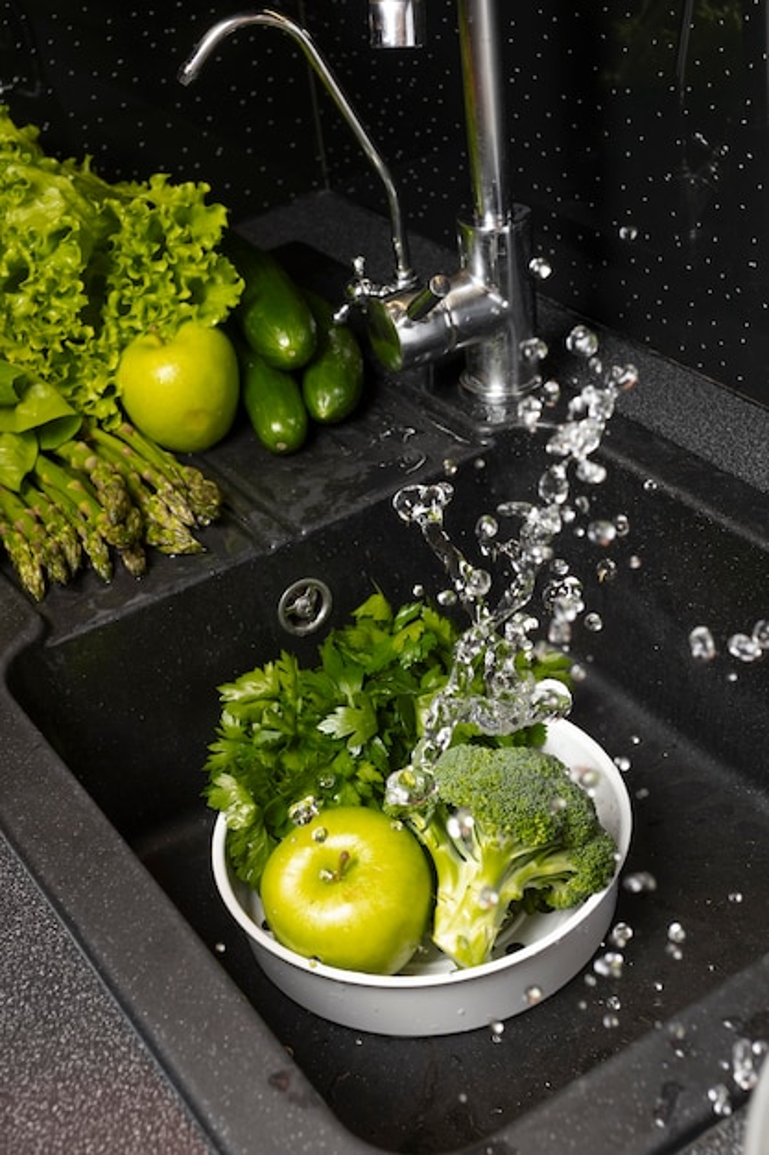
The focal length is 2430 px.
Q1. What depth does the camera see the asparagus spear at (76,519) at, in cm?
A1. 133.5 centimeters

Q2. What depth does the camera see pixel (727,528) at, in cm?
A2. 125.3 centimeters

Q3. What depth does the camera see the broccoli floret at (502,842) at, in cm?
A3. 111.3 centimeters

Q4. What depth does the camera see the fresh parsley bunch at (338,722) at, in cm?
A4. 120.8 centimeters

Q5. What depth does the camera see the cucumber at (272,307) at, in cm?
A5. 140.5 centimeters

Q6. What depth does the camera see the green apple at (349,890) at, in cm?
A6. 110.4 centimeters

